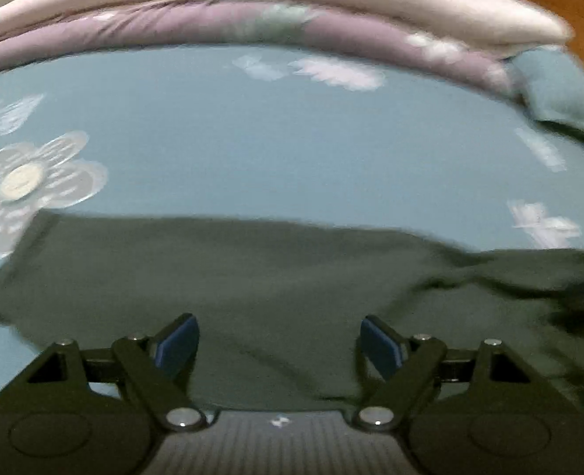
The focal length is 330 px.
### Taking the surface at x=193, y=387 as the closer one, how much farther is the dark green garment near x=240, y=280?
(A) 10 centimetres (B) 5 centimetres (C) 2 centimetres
B

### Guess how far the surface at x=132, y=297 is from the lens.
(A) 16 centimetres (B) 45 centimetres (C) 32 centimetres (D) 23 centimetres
A

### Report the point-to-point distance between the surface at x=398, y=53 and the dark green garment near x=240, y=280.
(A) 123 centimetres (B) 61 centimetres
B

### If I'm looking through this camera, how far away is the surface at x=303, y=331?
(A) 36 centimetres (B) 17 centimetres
B

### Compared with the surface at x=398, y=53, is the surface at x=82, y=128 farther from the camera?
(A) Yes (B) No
B

